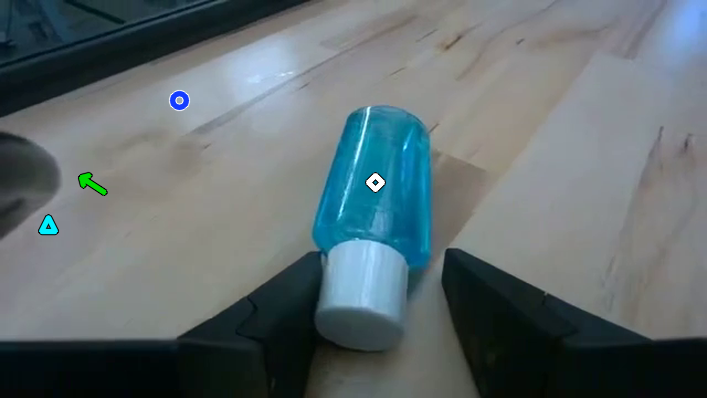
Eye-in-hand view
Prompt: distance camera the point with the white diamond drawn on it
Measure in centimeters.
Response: About 10.1cm.

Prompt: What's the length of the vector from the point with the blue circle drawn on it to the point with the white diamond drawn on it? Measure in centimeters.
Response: Straight line: 10.9cm.

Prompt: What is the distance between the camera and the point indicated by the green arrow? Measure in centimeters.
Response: Depth: 12.5cm.

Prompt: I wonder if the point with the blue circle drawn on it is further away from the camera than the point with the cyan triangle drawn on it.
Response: yep

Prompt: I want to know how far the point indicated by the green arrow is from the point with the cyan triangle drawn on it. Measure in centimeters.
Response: roughly 2.2cm

